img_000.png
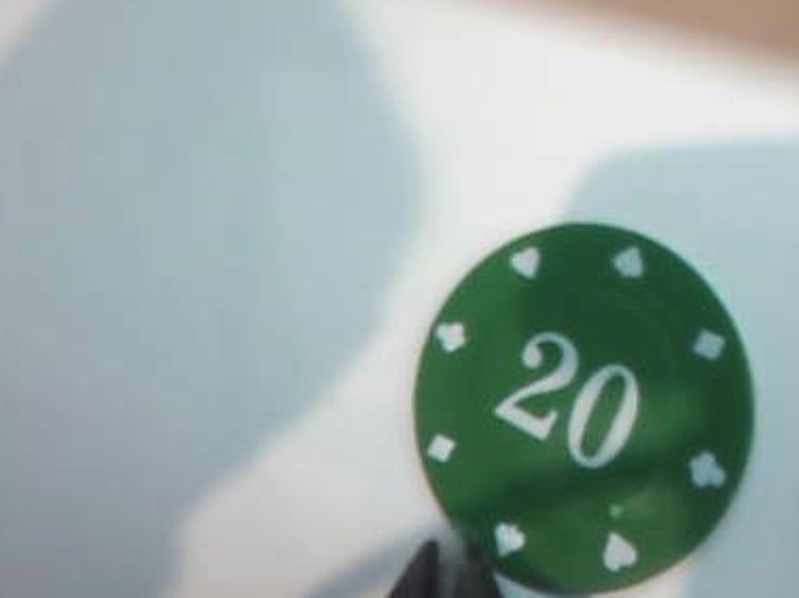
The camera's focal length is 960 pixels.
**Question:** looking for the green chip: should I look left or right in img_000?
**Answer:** Right

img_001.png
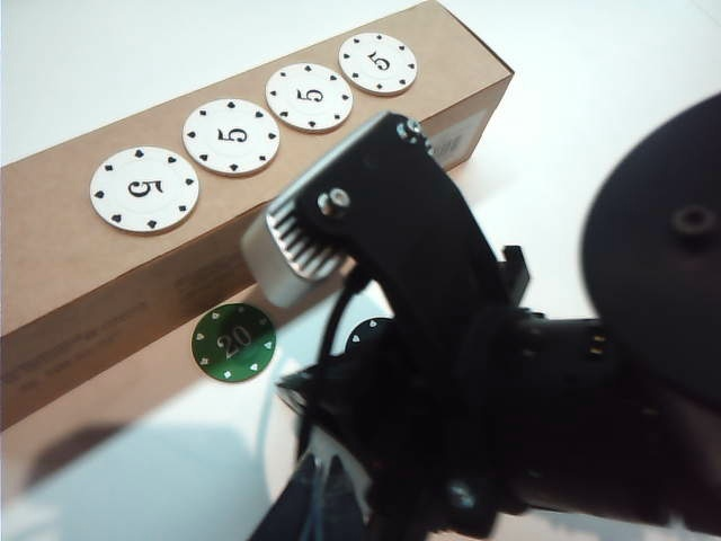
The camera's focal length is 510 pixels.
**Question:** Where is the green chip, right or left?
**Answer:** Left

